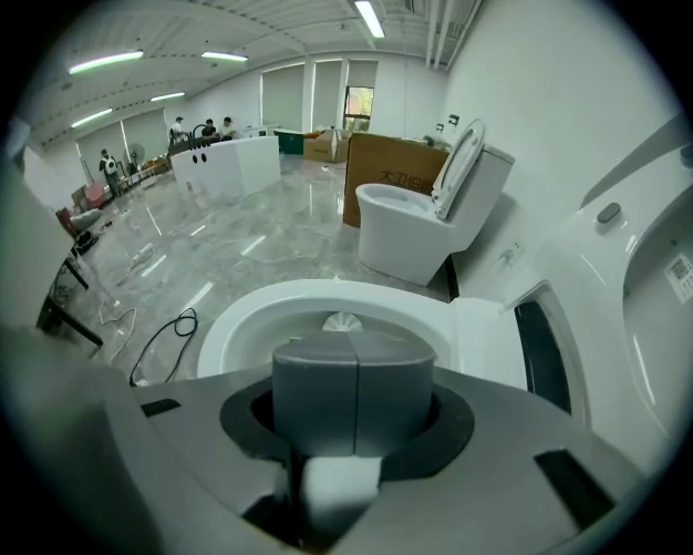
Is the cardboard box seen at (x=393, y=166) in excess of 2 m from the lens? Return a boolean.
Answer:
False
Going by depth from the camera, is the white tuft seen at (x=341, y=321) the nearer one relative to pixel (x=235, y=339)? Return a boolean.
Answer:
False
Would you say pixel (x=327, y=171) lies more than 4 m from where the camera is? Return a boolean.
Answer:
False
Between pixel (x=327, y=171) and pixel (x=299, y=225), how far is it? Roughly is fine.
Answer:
Approximately 1.84 m
